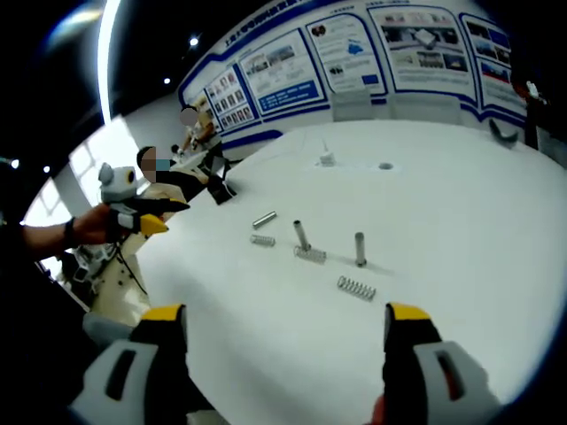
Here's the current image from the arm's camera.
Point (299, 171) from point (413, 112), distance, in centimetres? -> 73.9 centimetres
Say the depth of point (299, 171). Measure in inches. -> 21.9 inches
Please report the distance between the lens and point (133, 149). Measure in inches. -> 110.5 inches
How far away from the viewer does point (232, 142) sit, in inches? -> 135.0 inches
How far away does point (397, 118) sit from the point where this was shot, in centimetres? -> 74.8 centimetres
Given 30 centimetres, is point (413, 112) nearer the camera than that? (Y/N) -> N
